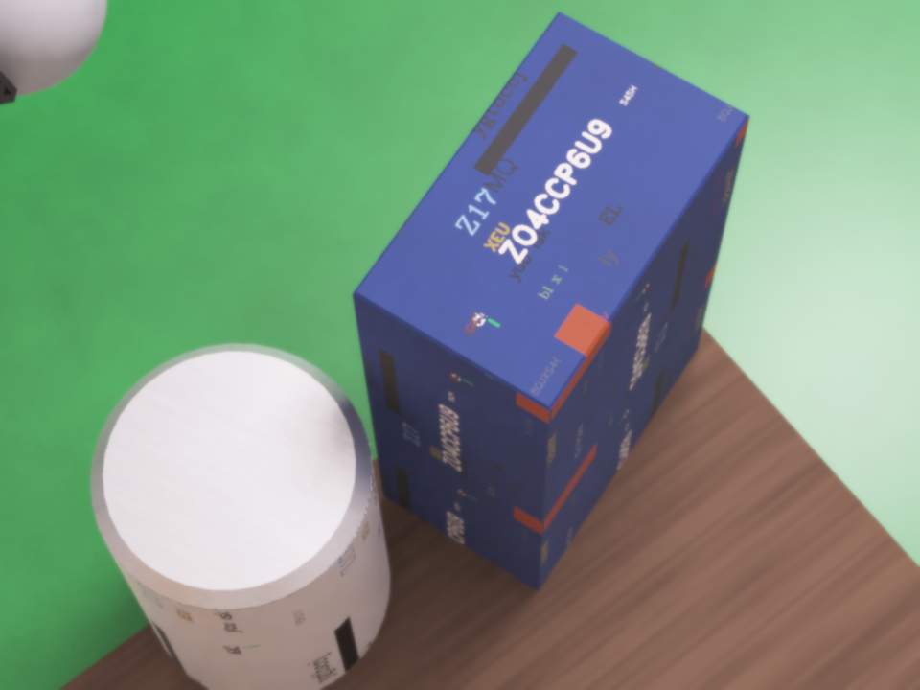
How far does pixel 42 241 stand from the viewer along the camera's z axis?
70.4 cm

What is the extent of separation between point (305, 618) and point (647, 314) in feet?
0.40

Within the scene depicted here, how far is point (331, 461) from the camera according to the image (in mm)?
555

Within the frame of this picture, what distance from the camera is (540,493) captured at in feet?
1.87

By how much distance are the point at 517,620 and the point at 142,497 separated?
0.15 m

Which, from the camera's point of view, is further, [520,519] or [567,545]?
[567,545]

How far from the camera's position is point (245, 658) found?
1.936 ft

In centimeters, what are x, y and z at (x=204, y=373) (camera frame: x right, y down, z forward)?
(-6.8, 0.8, 56.5)

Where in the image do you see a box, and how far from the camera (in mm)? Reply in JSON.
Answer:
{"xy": [546, 295], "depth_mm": 522}

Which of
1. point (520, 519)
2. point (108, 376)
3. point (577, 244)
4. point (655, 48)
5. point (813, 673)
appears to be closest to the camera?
point (577, 244)

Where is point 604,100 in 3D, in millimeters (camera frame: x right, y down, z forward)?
(37, -63, 543)

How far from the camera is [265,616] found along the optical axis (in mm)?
554

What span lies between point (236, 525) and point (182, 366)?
0.05 meters

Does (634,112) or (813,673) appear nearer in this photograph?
(634,112)

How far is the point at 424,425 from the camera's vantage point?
22.84 inches

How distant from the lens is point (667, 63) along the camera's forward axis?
0.73 meters

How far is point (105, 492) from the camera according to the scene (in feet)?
1.81

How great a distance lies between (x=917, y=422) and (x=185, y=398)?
245 mm
